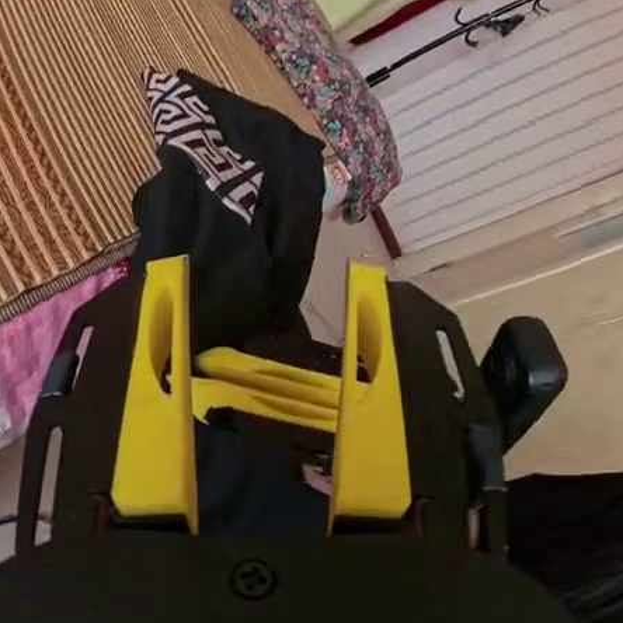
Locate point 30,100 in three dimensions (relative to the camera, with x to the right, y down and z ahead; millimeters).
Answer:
(-229, -169, 240)

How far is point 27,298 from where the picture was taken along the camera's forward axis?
8.50 inches

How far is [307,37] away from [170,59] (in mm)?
455

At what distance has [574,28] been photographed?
4.837ft

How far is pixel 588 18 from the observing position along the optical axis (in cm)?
141.3

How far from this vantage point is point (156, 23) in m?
0.395

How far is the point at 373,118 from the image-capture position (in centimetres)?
86.9

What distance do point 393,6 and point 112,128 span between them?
194.2cm

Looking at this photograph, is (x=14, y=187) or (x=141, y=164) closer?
(x=14, y=187)

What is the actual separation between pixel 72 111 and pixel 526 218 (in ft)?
8.011

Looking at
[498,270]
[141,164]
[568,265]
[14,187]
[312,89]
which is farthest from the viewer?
[498,270]

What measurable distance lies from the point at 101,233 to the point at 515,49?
90.00 inches

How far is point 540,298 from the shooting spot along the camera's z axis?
4.395 ft

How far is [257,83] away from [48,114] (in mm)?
401

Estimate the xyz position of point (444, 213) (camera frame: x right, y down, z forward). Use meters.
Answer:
(0.846, -0.598, 2.380)

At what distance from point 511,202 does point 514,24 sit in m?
1.025

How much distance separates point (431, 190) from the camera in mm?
2316

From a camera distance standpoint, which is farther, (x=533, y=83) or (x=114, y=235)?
(x=533, y=83)

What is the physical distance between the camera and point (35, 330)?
22.0 cm

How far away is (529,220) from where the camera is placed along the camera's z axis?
2136 millimetres

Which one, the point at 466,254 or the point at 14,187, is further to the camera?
the point at 466,254

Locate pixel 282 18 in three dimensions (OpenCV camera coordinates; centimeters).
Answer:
(-4.7, -58.8, 65.9)

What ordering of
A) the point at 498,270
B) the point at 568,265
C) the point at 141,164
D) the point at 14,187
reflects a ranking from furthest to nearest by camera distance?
1. the point at 498,270
2. the point at 568,265
3. the point at 141,164
4. the point at 14,187
